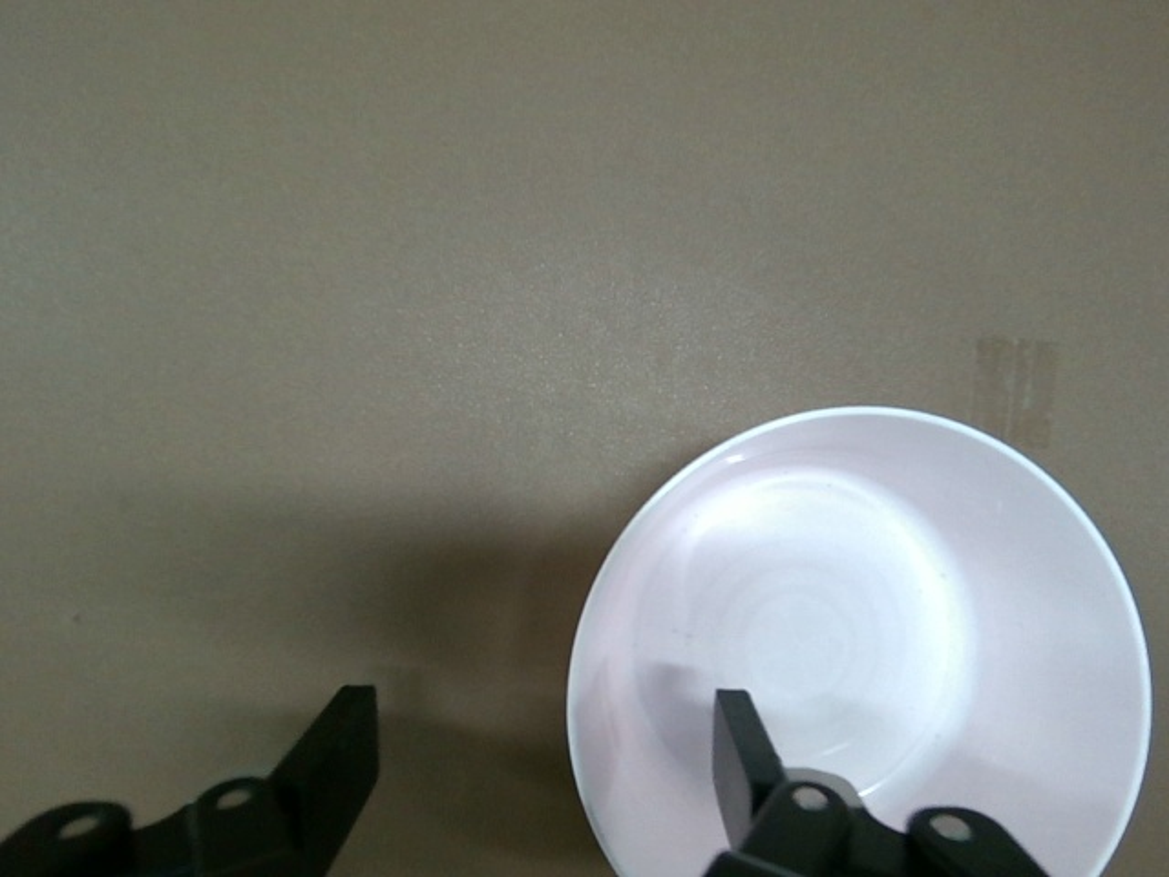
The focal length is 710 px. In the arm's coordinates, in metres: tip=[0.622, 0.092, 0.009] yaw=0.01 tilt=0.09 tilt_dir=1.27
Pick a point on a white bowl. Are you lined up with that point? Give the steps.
White bowl: pixel (919, 611)
Spot straight below the gripper: (548, 687)
Gap right in the image ≈ 0.097 m
Gap up in the image ≈ 0.018 m
Image right, in the arm's axes = (cos(yaw), sin(yaw)) = (cos(0.01), sin(0.01)) = (1.000, 0.010)
Image up, in the arm's axes = (-sin(yaw), cos(yaw)) = (-0.010, 1.000)
Move = gap right × image right + gap up × image up = 0.097 × (1.000, 0.010) + 0.018 × (-0.010, 1.000) = (0.097, 0.019) m
Goal = tip + move = (0.622, 0.092) + (0.097, 0.019) = (0.719, 0.111) m
Distance to move = √(0.097² + 0.019²) = 0.099 m
Lined up (within 0.02 m)? 0.099 ≥ 0.02, so no
